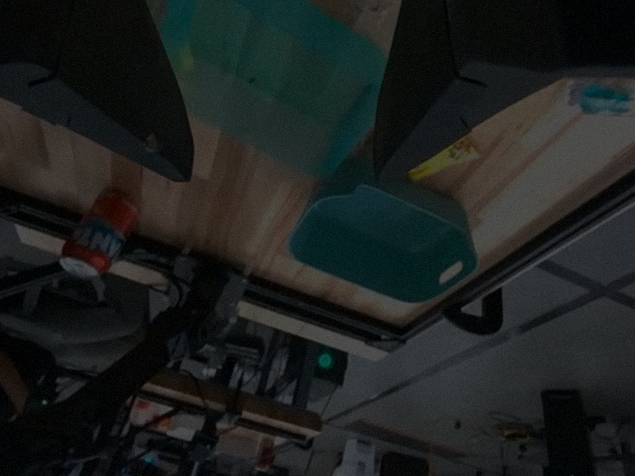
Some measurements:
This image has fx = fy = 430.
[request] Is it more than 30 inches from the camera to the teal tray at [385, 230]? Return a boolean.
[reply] false
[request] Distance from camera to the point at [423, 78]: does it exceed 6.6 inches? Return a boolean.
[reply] false
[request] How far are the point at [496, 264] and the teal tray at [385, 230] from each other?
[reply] 6.6 inches
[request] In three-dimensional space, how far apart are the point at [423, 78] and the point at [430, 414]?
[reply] 175.1 inches
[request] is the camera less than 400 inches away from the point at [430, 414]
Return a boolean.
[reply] true
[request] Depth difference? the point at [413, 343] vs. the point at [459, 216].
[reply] 94.6 inches
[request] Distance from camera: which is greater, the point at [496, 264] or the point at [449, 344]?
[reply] the point at [449, 344]
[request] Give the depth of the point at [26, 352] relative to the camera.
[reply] 70.3 inches
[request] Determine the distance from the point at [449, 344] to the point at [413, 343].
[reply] 9.1 inches
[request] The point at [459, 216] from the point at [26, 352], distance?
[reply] 77.4 inches
